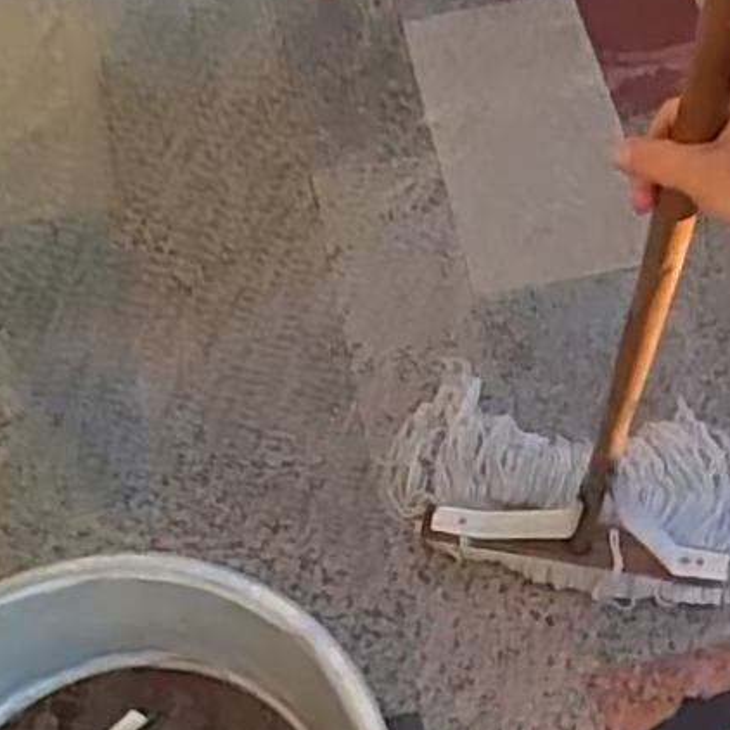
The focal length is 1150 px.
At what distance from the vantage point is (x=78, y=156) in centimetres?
189.0

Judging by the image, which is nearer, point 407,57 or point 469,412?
point 469,412

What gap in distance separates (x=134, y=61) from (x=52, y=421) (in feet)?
2.179

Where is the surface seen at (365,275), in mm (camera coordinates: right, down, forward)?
(4, -128, 1762)

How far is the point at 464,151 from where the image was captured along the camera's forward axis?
1.865 m

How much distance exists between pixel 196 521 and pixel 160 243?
469mm

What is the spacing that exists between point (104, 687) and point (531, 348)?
29.20 inches

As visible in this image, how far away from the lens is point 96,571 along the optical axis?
132.8 cm

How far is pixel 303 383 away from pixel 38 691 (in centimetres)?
54.0

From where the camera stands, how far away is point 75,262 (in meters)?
1.790

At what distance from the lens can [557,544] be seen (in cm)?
138.4

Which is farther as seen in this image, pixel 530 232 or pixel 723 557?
pixel 530 232

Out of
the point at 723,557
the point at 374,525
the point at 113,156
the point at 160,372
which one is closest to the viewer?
the point at 723,557

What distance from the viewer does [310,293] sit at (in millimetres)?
1757

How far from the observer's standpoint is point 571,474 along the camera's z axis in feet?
4.759

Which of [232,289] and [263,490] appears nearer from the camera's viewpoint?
[263,490]

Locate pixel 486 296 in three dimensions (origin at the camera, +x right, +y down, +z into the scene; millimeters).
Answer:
(180, -97, 1706)

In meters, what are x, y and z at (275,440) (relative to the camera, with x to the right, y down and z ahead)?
(-0.120, 0.106, 1.601)

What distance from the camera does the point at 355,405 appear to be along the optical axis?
162.3 cm

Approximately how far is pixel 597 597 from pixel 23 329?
0.895m

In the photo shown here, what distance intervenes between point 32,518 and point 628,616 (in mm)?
794

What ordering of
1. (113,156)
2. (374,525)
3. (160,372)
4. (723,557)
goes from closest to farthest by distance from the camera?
(723,557) → (374,525) → (160,372) → (113,156)

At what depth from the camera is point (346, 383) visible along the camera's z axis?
1645 mm
